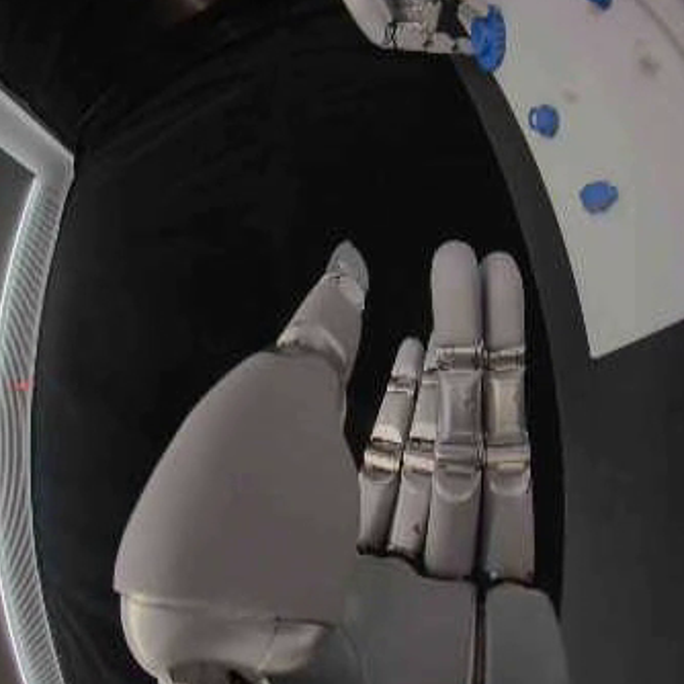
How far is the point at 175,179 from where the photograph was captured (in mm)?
909

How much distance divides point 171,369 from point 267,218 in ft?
1.491

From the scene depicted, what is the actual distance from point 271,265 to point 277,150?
350 millimetres

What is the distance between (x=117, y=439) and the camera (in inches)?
26.96

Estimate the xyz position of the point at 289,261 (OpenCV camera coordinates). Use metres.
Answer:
(-0.137, -0.174, 0.731)

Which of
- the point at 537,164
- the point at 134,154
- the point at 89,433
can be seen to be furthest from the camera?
the point at 134,154

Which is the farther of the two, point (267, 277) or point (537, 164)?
point (267, 277)

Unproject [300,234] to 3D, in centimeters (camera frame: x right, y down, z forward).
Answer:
(-11.1, -23.5, 74.0)

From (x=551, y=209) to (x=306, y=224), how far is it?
623 millimetres

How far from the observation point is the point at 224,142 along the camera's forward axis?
2.959 ft

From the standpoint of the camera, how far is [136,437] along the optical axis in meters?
0.684

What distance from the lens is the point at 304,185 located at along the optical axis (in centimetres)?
77.6

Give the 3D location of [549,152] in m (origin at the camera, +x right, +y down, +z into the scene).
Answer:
(0.186, -0.143, 0.195)

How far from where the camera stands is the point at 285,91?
90.3cm

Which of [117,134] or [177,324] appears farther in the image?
[117,134]

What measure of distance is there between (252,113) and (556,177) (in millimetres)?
1047

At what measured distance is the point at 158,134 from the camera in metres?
1.004

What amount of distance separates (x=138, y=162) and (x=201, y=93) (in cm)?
38.0

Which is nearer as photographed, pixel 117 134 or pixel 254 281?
pixel 254 281

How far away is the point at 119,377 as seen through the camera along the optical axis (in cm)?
74.0

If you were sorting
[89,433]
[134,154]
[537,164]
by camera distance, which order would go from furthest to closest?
[134,154], [89,433], [537,164]

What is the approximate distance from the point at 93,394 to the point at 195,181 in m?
0.711

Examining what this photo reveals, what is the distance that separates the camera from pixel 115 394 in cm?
72.7
